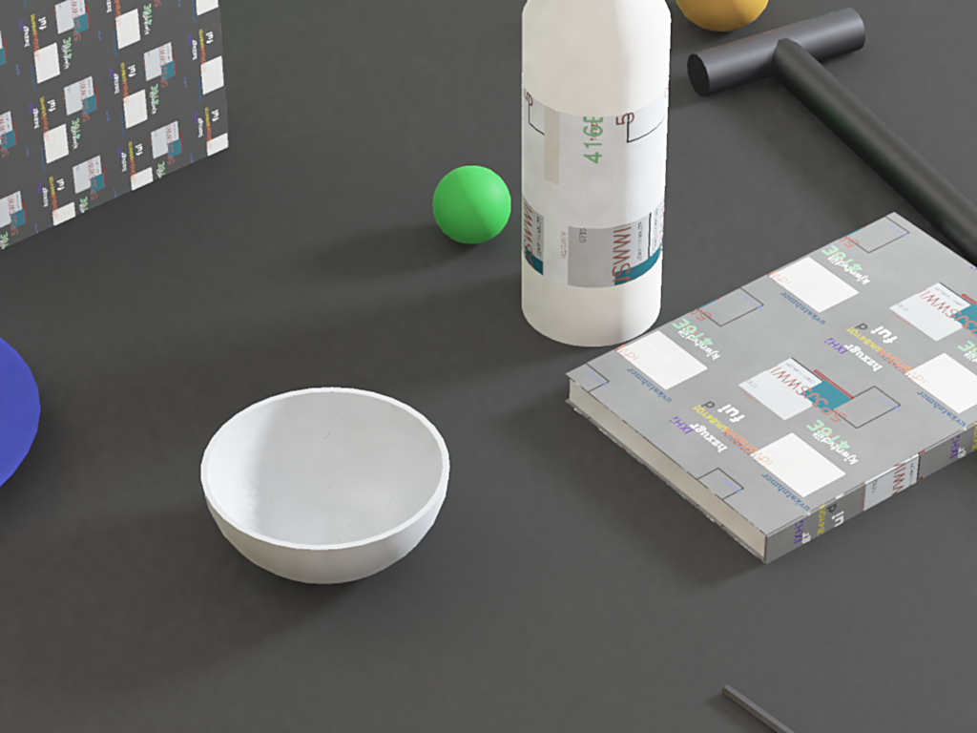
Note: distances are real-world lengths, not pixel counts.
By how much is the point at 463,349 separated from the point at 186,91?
0.243m

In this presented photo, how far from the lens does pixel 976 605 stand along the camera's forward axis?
153.3 centimetres

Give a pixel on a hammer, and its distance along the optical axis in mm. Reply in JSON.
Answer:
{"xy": [839, 111], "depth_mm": 1829}

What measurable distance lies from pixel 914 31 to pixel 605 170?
0.390m

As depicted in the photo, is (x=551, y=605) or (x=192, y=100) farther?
(x=192, y=100)

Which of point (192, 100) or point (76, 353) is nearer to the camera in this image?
point (76, 353)

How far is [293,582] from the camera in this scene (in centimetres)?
154.9

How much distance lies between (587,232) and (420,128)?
0.791 feet

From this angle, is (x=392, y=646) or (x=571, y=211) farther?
(x=571, y=211)

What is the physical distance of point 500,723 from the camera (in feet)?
4.829

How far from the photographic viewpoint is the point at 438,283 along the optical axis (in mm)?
1738

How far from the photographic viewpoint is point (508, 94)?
188.4 centimetres

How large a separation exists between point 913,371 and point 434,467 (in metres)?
0.268

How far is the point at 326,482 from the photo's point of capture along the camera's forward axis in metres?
1.596

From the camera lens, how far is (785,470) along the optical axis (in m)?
1.584

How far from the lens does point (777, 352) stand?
165.8 centimetres

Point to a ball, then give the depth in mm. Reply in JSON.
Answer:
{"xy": [471, 204], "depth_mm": 1737}

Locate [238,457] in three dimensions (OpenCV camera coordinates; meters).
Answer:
(-0.126, 0.046, 1.576)

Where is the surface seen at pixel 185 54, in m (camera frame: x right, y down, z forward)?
(-0.173, -0.178, 1.783)
